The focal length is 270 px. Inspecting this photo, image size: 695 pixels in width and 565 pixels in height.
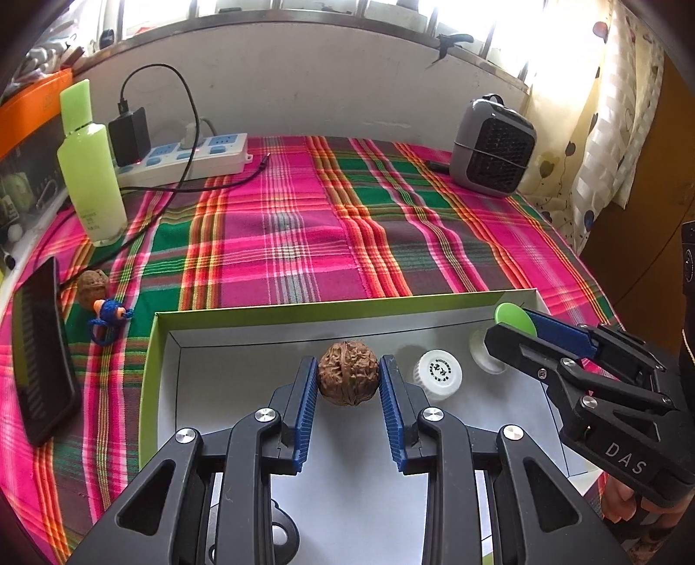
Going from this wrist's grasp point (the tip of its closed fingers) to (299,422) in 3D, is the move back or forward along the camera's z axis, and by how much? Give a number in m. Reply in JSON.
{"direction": "back", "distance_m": 0.054}

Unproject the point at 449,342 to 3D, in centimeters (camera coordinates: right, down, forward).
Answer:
(6.6, 3.0, 16.3)

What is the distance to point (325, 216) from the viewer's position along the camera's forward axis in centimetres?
22.5

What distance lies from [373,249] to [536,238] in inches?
9.84

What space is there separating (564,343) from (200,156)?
356 mm

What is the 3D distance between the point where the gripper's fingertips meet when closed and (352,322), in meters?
0.024

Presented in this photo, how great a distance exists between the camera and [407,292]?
187 mm

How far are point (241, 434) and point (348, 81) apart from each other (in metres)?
0.501

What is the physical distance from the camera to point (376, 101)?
394 millimetres

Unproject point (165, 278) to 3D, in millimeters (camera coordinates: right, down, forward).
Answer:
(-129, -12, 158)

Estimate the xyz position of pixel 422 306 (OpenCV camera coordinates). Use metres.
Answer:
(0.041, 0.006, 0.144)

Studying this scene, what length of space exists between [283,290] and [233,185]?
14.7 centimetres

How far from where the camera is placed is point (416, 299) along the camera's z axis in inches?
5.46

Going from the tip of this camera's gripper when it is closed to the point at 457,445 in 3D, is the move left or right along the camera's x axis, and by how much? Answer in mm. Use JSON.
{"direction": "right", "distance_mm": 31}

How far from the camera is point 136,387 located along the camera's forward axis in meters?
0.110

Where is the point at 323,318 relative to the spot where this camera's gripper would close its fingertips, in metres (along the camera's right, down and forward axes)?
(-0.012, -0.023, 0.004)

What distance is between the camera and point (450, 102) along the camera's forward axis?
412 mm

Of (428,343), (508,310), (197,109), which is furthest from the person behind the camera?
(197,109)

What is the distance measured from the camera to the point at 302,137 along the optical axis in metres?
0.341

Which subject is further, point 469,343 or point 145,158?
point 145,158

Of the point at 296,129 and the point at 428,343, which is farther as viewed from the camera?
the point at 296,129

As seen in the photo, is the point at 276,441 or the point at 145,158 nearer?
the point at 276,441

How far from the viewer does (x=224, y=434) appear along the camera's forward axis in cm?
7.1

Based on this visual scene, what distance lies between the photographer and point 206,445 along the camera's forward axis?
6.5 centimetres

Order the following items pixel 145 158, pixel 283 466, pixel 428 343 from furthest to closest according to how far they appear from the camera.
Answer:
pixel 145 158 > pixel 428 343 > pixel 283 466

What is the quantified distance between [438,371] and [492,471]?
0.071m

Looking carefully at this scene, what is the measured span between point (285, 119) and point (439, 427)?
48.5 cm
